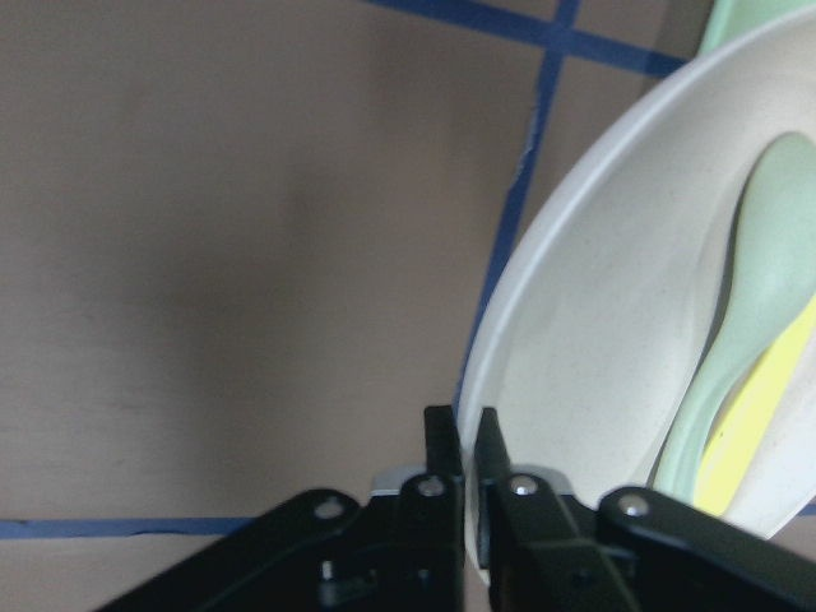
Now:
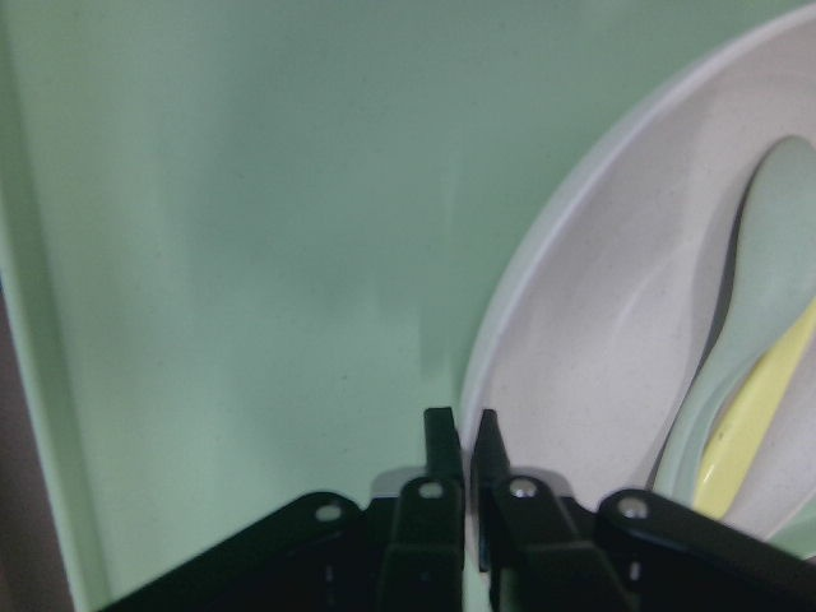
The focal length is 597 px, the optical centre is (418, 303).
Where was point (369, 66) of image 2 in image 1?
out of view
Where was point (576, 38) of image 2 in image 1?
out of view
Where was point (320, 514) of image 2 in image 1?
on the gripper
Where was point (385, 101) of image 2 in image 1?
out of view
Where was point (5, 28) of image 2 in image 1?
out of view
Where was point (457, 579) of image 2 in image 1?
on the gripper
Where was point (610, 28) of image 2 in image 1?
out of view
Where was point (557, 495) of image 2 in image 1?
on the gripper
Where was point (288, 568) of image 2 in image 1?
on the gripper
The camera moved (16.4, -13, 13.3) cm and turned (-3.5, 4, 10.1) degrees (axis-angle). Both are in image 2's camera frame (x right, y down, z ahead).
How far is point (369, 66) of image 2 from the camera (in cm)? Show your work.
Same point in image 1: out of view, so can't triangulate
Depth ~ 14.7 cm
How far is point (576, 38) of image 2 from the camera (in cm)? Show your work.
Same point in image 1: out of view, so can't triangulate
Depth ~ 16.5 cm
